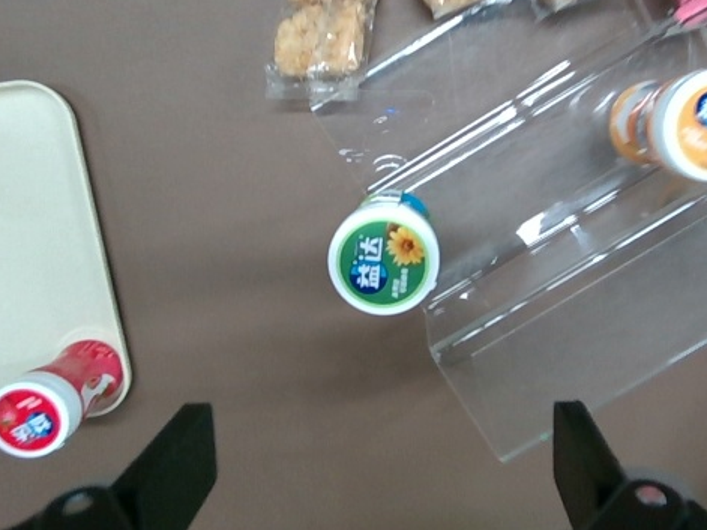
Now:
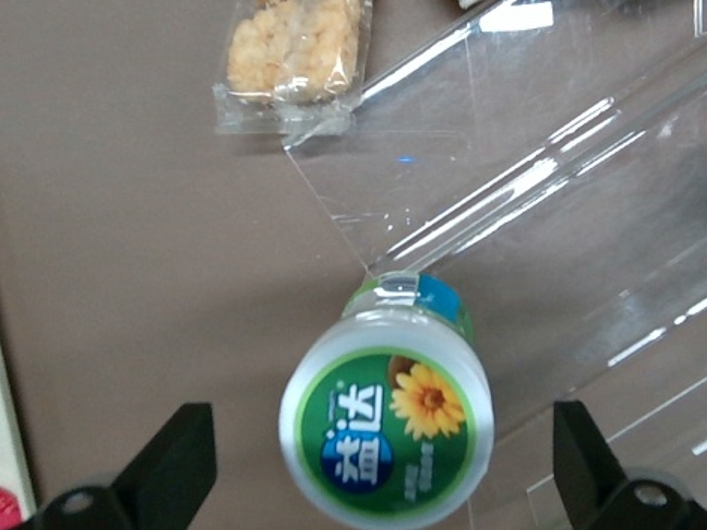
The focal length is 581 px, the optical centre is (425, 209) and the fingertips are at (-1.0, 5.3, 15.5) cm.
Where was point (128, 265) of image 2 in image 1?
[195, 187]
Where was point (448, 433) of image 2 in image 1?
[415, 263]
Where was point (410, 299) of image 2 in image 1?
[397, 200]
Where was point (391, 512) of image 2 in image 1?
[384, 303]
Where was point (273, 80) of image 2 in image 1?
[307, 63]
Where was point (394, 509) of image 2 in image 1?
[386, 302]
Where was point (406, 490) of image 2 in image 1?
[392, 292]
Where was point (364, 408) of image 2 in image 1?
[373, 249]
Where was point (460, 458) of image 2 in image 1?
[421, 276]
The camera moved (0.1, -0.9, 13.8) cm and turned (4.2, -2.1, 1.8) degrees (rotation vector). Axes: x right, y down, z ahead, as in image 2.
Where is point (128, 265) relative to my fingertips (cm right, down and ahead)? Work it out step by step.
Match in image 1: (195, 187)
Lens distortion: small
With the camera's turn undone = (195, 187) rotated by (-4.2, 2.1, -1.8) degrees = (219, 236)
Shift in x = 219 - 128 = 91 px
Pixels from centre = 219 - 425 = -206 px
Depth = (focal length * move right - pixels from centre * move ahead) / shift = (581 * 0.1 - (-206) * 13.8) / 91 = (58.1 - (-2842.8)) / 91 = 2900.9 / 91 = 31.9 cm
Right of the camera ≈ -16.5 cm
Down from the camera ≈ 3.1 cm
From the fingertips = (right, down, depth) - fingertips = (-16.5, 3.1, 31.9) - (-1.0, 5.3, 15.5) = (-15.5, -2.2, 16.4) cm
Between the fingers? no
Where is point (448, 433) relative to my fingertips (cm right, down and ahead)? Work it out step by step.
Match in image 1: (415, 263)
Lens distortion: small
With the camera's turn undone = (415, 263) rotated by (-4.2, 2.1, -1.8) degrees = (439, 306)
Shift in y = 306 - 433 = -127 px
Pixels from centre = 306 - 209 = 97 px
Depth = (focal length * move down - pixels from centre * move ahead) / shift = (581 * (-0.9) - 97 * 13.8) / (-127) = (-522.9 - 1338.6) / (-127) = -1861.5 / (-127) = 14.7 cm
Right of the camera = (x - centre x) * depth / focal length = (448 - 425) * 14.7 / 581 = 0.6 cm
Down from the camera = (y - centre y) * depth / focal length = (433 - 209) * 14.7 / 581 = 5.7 cm
From the fingertips = (right, down, depth) - fingertips = (0.6, 5.7, 14.7) - (-1.0, 5.3, 15.5) = (1.6, 0.4, -0.8) cm
Between the fingers? yes
